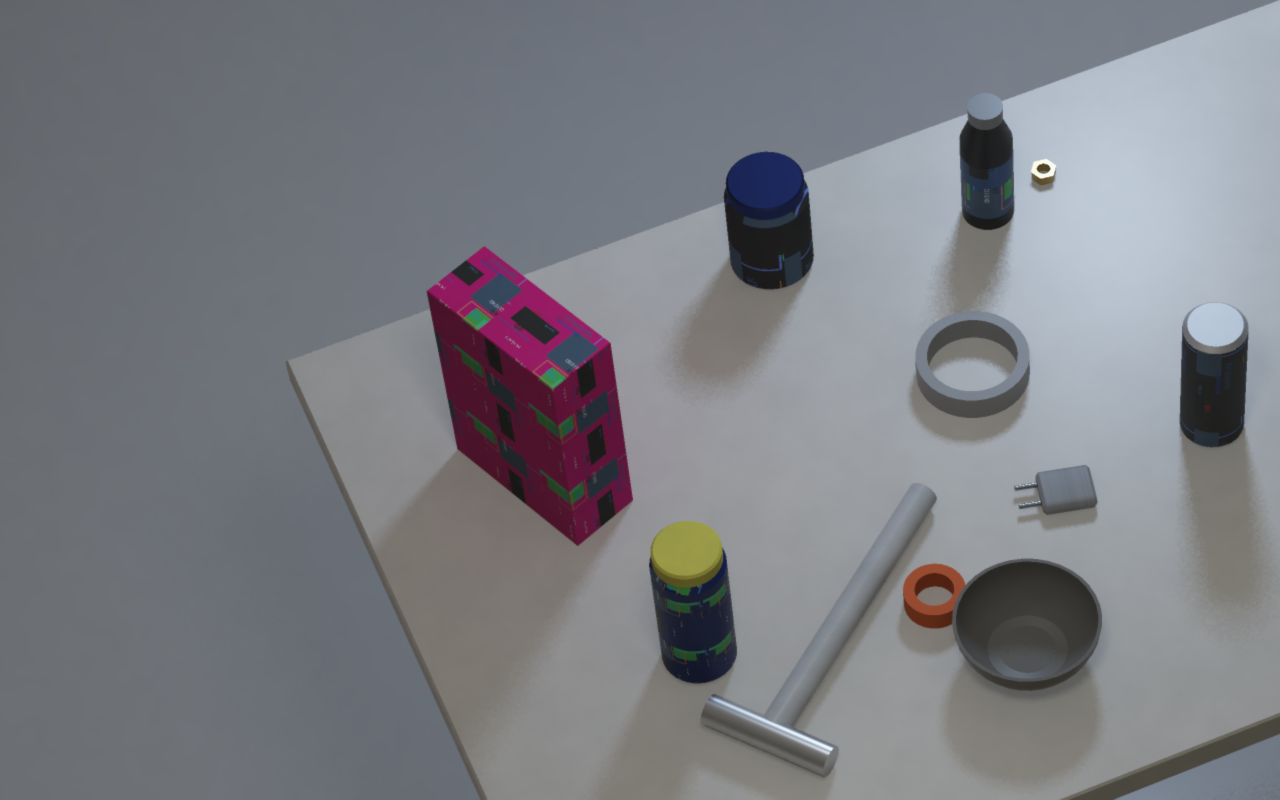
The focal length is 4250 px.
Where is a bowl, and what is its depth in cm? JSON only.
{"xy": [1027, 623], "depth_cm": 341.4}
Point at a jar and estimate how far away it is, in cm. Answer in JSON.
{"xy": [768, 220], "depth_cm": 358.0}
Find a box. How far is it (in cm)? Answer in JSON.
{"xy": [531, 394], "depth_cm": 337.5}
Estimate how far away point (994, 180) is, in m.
3.622
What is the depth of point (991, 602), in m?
3.413
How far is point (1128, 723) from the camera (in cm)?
335.3
